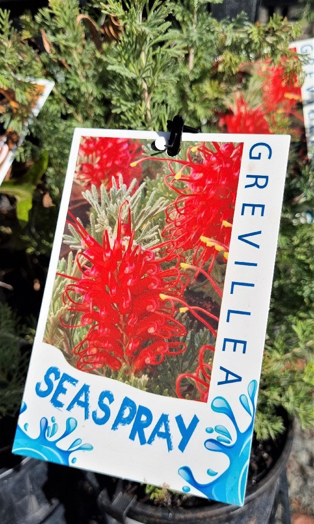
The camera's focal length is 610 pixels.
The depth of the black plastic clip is 22.2 cm.
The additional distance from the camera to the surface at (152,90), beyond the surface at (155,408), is 4.4 cm.
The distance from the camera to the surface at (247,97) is 28.0 cm.
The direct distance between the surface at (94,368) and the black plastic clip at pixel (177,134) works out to 8.9 cm.
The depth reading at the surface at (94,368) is 21.6 cm.
